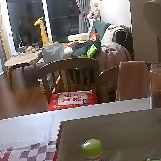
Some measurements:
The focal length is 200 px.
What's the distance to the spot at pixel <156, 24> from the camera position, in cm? 48.8 centimeters
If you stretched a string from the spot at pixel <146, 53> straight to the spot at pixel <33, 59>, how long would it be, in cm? 200.4 centimeters
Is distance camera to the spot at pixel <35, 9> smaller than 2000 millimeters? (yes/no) No
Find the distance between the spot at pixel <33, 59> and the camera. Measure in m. 3.375 meters
